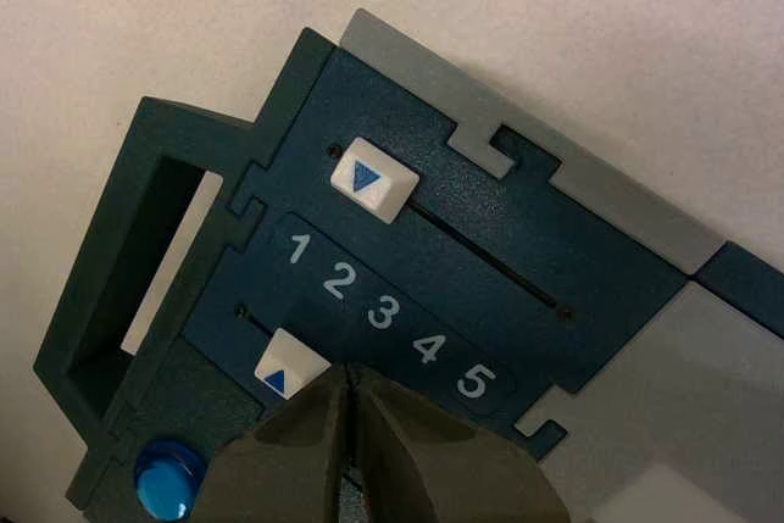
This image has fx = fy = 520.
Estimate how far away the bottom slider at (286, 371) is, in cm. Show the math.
True size ≈ 1.6 cm
Edges: (273, 390), (305, 345)
Size in pixels = √((305 - 273)² + (390 - 345)²) = 55 px
Depth = focal length · true size / size in pixels = 520 · 1.6 / 55 = 15.1 cm
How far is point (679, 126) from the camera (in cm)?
17.8
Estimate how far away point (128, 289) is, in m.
0.192
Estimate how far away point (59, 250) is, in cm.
29.9
